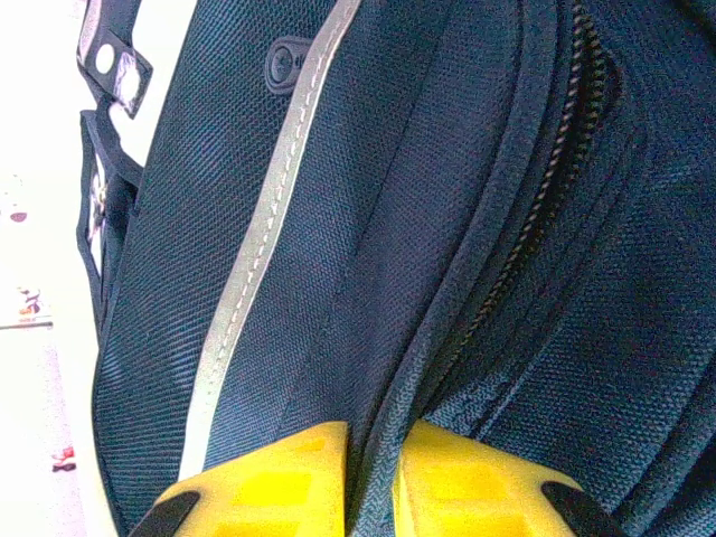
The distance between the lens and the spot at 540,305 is 0.085 m.
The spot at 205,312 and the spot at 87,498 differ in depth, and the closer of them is the spot at 205,312.
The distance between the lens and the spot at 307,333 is 0.117 m.
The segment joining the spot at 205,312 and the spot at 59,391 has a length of 0.770 m.
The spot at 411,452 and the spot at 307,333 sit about 0.051 m from each other.
